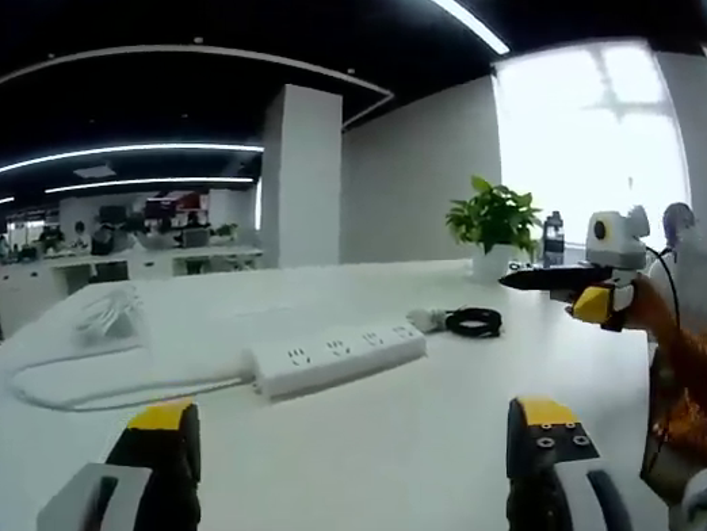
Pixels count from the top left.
Question: Find the depth of the power strip located at (x=337, y=358). [metres] Number only.
Answer: 0.27

Question: Find the depth of the potted plant located at (x=495, y=224). [metres] Number only.
Answer: 0.87

Question: Find the depth of the point at (x=275, y=175). [metres] Number only.
Answer: 2.85

Question: Find the depth of the charger located at (x=428, y=319). [metres] Number only.
Answer: 0.41

Question: Find the depth of the point at (x=202, y=397). [metres] Number only.
Answer: 0.22

